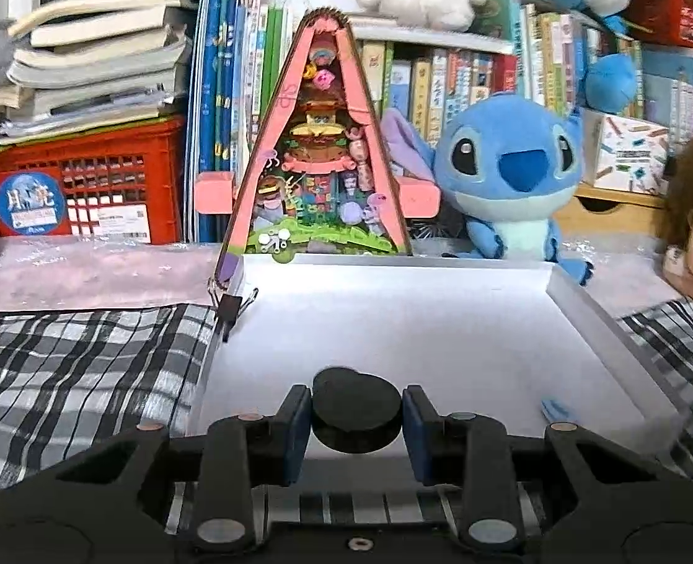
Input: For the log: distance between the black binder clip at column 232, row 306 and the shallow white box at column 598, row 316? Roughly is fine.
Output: about 29 cm
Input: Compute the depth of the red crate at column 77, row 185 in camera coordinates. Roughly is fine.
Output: about 44 cm
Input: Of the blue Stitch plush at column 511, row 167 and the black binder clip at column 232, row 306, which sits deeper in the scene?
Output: the blue Stitch plush
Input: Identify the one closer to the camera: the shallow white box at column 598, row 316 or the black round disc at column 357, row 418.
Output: the black round disc
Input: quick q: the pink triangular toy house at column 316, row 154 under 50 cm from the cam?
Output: yep
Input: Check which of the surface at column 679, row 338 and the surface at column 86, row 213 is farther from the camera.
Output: the surface at column 86, row 213
